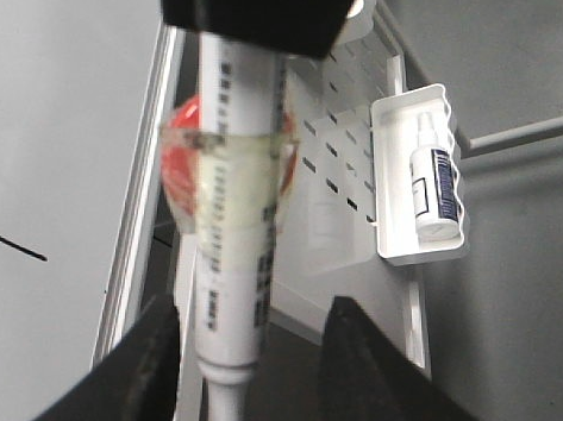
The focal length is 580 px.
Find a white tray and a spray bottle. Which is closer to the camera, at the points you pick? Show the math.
White tray: at (393, 154), depth ≈ 64.8 cm
Spray bottle: at (432, 180), depth ≈ 58.9 cm
Comparison: 58.9 < 64.8
Closer to the camera: spray bottle
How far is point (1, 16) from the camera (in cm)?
26.1
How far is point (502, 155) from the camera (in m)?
1.099
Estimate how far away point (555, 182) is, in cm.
102.4
